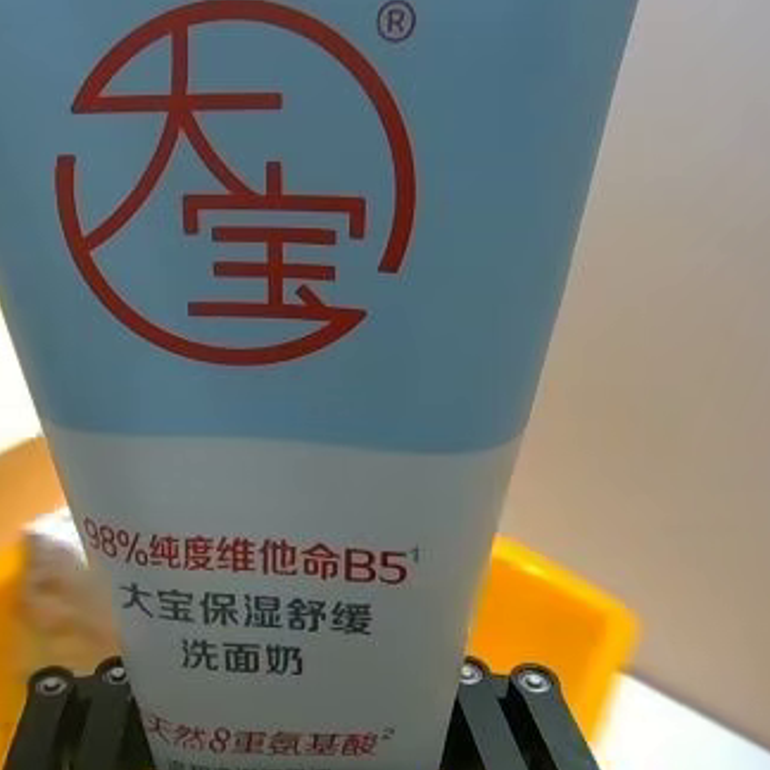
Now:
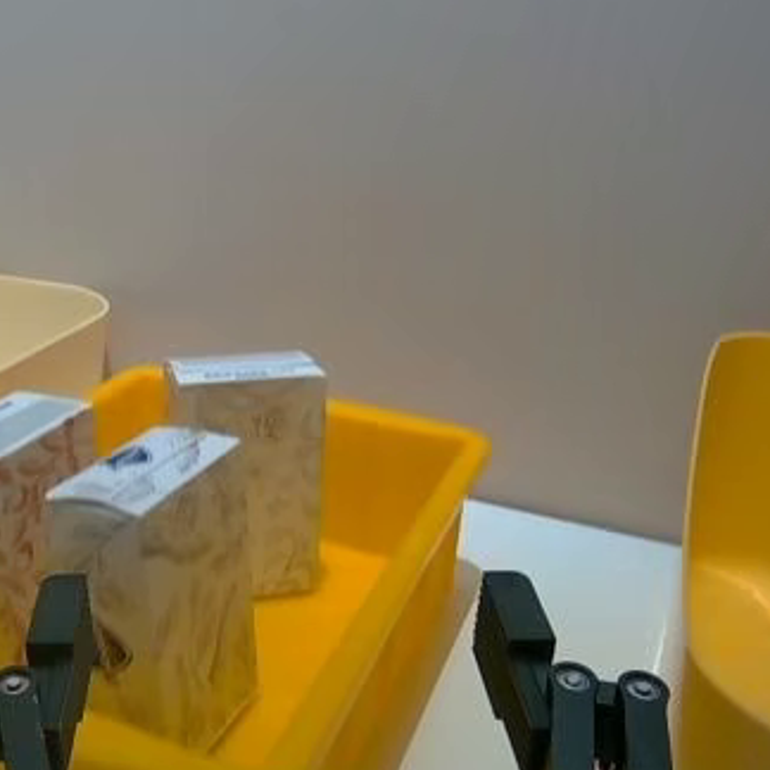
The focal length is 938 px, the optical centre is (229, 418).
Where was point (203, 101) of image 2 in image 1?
hidden
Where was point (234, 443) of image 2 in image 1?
hidden
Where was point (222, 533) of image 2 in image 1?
hidden
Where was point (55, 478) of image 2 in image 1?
hidden
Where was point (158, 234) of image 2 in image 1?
hidden
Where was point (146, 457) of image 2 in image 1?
hidden
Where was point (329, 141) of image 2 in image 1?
hidden
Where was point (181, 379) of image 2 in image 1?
hidden
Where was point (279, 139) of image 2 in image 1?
hidden
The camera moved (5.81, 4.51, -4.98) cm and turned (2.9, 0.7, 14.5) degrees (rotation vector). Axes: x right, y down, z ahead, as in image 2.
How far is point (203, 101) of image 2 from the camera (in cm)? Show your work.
Match in image 1: hidden, so can't triangulate
Estimated depth ≈ 49.8 cm
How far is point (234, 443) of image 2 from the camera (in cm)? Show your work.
Match in image 1: hidden, so can't triangulate
Estimated depth ≈ 30.2 cm
